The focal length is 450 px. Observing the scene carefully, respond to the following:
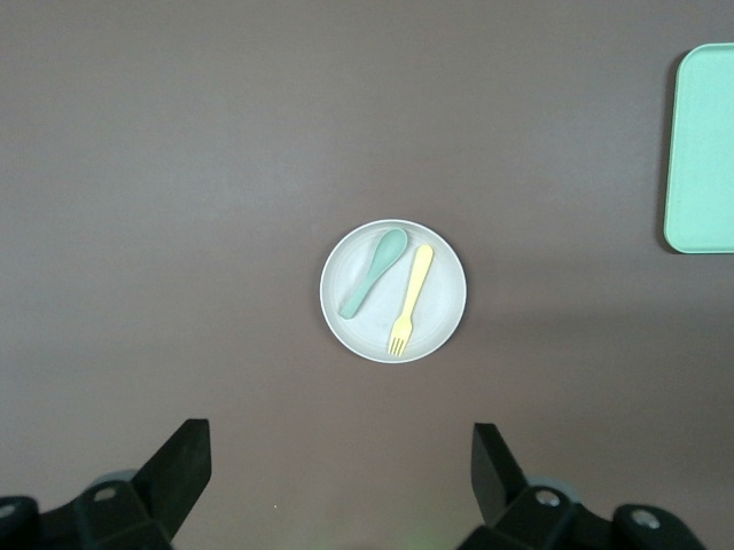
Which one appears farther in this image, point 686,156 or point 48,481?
point 48,481

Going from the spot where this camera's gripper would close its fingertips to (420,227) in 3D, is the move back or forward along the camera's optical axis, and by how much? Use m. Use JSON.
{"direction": "forward", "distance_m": 0.436}

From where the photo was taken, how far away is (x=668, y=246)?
605 millimetres

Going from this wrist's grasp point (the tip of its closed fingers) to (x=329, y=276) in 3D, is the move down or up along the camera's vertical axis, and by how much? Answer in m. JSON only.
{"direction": "up", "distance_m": 0.067}

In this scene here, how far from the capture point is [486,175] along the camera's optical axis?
0.602m

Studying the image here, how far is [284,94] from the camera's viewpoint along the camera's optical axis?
596mm

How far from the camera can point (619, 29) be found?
57.0 centimetres

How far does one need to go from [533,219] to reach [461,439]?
0.334 meters

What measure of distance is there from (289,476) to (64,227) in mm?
491

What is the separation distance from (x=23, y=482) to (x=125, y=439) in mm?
184

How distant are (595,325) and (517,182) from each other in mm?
231

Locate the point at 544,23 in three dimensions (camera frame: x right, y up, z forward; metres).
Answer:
(0.225, 0.334, 0.572)

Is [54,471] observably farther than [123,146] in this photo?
Yes

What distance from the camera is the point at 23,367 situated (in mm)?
664

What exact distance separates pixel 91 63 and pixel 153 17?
4.18 inches

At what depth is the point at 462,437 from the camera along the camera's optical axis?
0.653m

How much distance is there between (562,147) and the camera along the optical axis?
59.3 cm

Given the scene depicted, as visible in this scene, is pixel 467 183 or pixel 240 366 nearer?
pixel 467 183

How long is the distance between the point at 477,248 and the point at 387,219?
0.132 meters

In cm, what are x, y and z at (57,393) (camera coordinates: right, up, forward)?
(-47.4, -17.3, 66.8)

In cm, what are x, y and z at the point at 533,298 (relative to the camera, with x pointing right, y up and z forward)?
(22.9, -2.6, 62.2)

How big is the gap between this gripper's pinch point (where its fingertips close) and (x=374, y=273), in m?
0.456

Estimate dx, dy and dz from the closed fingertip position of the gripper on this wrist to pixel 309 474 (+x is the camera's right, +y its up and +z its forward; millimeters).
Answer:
(-83, -233, 506)

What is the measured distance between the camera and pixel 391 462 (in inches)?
26.07

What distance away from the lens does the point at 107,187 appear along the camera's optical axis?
0.622m
